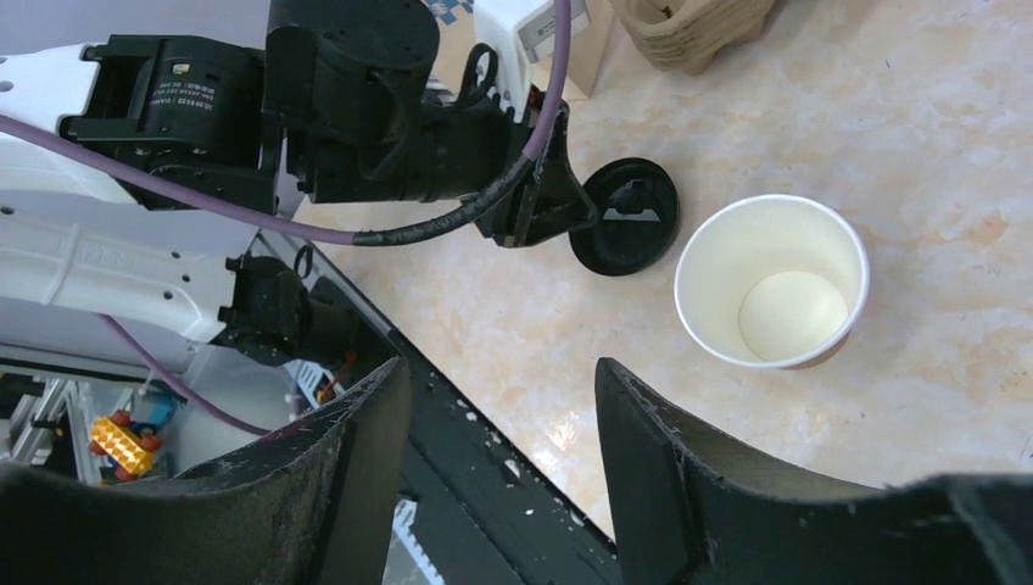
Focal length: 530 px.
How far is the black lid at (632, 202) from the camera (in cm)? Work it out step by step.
Actual size: about 9.1 cm
Edges: (611, 275), (645, 160)
Size in pixels = sqrt((645 - 611)^2 + (275 - 160)^2) = 120 px
Distance = focal length * actual size / size in pixels = 530 * 9.1 / 120 = 40.2 cm
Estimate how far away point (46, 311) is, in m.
0.643
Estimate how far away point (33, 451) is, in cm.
105.2
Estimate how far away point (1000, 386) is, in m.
0.263
